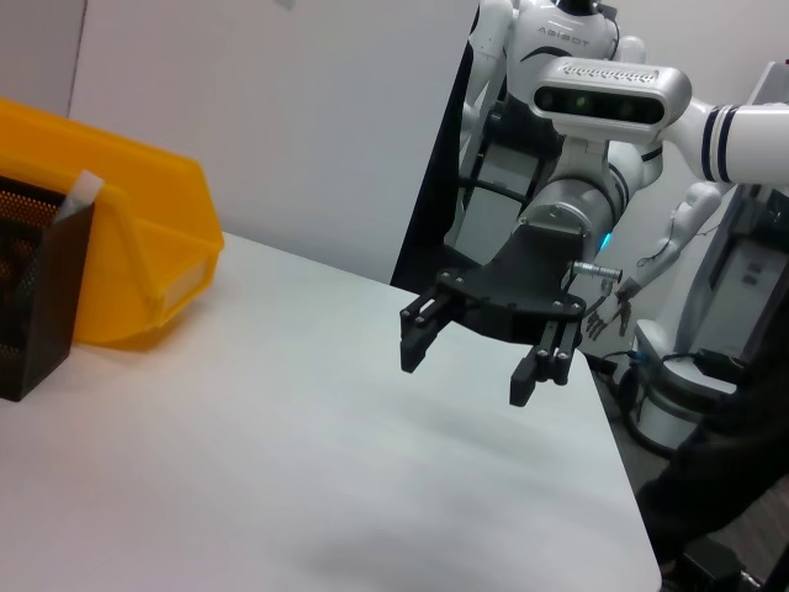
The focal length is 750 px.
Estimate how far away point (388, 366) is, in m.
0.637
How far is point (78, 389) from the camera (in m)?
0.475
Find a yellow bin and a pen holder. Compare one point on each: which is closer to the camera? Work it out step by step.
Yellow bin: at (157, 241), depth ≈ 61.2 cm
Pen holder: at (42, 253), depth ≈ 41.4 cm
Comparison: 41.4 < 61.2
Closer to the camera: pen holder
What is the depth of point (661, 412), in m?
2.464
